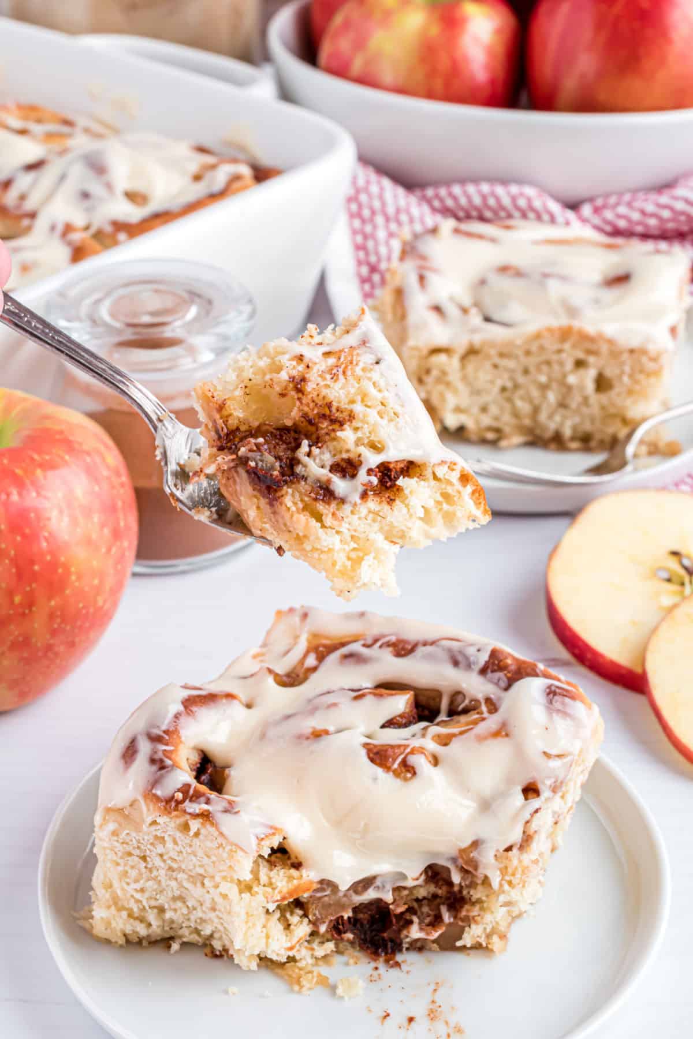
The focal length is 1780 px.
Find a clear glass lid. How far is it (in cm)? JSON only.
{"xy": [154, 314], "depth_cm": 49.4}
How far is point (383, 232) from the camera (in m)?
0.639
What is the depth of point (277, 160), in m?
0.613
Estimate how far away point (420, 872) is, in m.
0.390
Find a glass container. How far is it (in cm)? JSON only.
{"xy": [167, 363], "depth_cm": 48.3}
